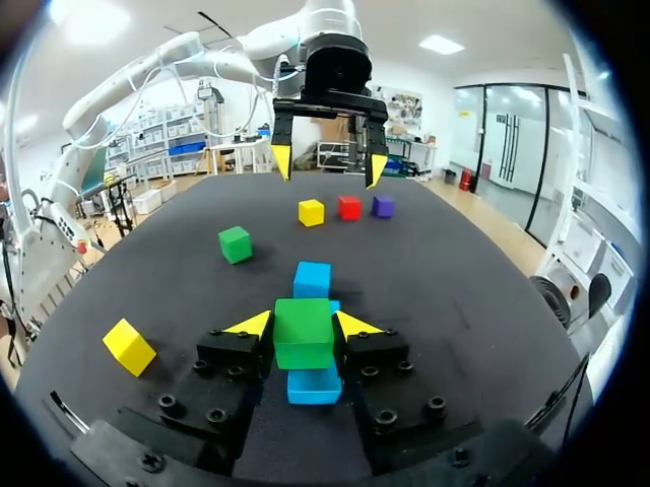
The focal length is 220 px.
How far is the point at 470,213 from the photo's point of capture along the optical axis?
2446 mm

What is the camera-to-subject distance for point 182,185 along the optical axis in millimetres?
3337

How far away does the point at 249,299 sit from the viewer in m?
0.193

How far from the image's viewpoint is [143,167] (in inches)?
120.73

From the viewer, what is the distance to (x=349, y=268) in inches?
9.43

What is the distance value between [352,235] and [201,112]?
179.09 inches

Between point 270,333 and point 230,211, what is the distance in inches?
12.64

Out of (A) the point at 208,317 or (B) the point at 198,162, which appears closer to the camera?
(A) the point at 208,317

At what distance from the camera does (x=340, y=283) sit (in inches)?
8.56

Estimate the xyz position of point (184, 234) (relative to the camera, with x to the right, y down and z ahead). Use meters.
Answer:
(-0.198, -0.001, 0.296)

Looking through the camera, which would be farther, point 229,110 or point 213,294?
point 229,110

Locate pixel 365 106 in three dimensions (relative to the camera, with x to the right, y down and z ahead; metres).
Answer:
(0.063, -0.151, 0.211)

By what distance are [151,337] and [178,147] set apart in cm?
488.6

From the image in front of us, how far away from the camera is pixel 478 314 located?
6.42 inches

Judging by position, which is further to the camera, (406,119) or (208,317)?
(406,119)

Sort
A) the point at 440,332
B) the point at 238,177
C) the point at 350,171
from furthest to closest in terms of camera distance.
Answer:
the point at 350,171, the point at 238,177, the point at 440,332

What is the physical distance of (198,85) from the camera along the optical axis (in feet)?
10.555

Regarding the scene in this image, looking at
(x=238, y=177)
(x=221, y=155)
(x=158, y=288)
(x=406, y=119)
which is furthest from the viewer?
(x=406, y=119)

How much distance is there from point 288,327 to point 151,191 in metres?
3.346

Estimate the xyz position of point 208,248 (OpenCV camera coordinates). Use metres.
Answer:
(-0.138, 0.017, 0.269)

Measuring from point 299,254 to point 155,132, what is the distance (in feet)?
17.421

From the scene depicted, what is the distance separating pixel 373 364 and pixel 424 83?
527.8 cm

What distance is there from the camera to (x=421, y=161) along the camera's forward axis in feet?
13.095
